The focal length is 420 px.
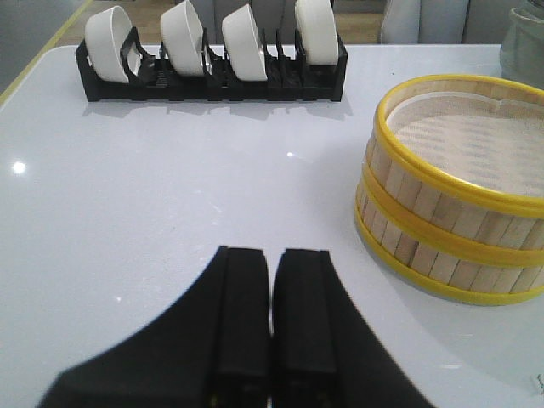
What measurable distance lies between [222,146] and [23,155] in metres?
0.26

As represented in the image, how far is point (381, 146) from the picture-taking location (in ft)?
1.26

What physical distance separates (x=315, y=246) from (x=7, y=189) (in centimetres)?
36.7

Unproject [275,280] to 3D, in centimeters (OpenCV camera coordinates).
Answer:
(0.1, 2.4, 10.6)

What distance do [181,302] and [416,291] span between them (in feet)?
1.19

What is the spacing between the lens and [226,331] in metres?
0.08

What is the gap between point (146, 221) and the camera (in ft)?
1.52

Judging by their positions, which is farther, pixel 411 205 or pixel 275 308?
pixel 411 205

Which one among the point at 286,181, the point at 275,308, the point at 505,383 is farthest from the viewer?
the point at 286,181

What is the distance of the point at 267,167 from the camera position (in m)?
0.55

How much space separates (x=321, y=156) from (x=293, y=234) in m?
0.15

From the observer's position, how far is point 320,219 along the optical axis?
0.48 meters

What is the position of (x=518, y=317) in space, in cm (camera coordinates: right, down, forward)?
(22.7, 12.2, 38.7)

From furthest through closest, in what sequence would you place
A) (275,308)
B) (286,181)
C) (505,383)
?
(286,181) > (505,383) > (275,308)

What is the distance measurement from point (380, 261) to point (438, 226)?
0.09 meters

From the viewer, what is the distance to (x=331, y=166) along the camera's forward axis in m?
0.55

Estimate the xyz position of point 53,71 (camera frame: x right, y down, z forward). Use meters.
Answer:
(-0.380, -0.196, 0.728)

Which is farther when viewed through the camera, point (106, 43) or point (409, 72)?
point (409, 72)

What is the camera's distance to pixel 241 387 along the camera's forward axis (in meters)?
0.07

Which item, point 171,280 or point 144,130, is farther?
point 144,130

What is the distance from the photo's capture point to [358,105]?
26.72 inches

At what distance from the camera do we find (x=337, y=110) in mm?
665

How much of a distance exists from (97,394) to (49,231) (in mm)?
441
